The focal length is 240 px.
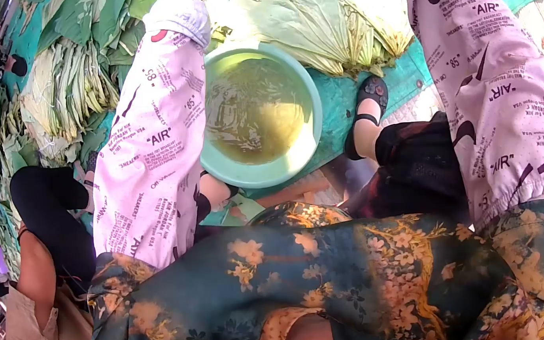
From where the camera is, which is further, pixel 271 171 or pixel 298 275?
pixel 271 171

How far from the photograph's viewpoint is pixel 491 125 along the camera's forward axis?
5.36 inches

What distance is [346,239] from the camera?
230mm

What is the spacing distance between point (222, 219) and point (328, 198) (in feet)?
1.11

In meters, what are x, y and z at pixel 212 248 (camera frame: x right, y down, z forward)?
(-0.059, 0.077, 0.225)

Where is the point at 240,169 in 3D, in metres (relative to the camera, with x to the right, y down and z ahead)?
(-0.080, -0.002, 0.624)

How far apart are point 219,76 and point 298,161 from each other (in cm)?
29.5

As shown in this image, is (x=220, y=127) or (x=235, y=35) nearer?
(x=235, y=35)

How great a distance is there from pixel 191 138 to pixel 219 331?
193 mm

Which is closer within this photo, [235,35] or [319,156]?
[235,35]

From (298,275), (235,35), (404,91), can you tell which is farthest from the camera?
(404,91)

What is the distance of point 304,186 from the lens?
68.9cm

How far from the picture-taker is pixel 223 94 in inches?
23.67

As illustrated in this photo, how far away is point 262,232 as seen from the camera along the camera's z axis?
10.19 inches

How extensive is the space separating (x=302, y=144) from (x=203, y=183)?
0.28m

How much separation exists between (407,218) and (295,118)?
0.45 m

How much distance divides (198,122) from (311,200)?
492 millimetres

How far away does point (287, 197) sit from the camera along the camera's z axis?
69.8 centimetres

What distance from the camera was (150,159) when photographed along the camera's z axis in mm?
210

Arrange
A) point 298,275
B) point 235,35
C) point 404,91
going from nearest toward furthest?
point 298,275 → point 235,35 → point 404,91

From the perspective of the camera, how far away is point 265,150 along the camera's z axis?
66.0cm

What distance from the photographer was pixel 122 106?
0.20 metres

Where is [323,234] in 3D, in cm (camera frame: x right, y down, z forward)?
(5.3, 6.8, 24.4)
